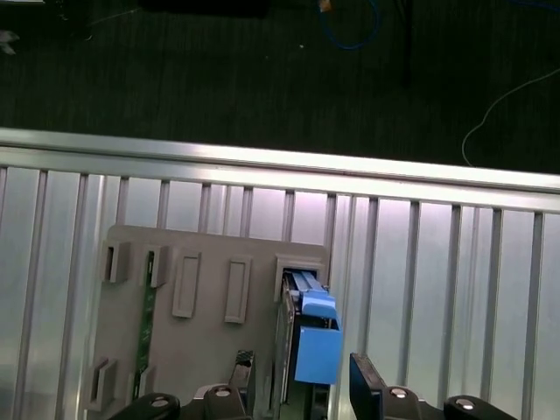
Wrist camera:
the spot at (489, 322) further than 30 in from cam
nope

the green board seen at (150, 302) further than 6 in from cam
yep

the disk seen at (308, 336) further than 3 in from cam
yep

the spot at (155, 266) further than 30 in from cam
nope

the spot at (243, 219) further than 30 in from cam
nope

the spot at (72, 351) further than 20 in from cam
nope

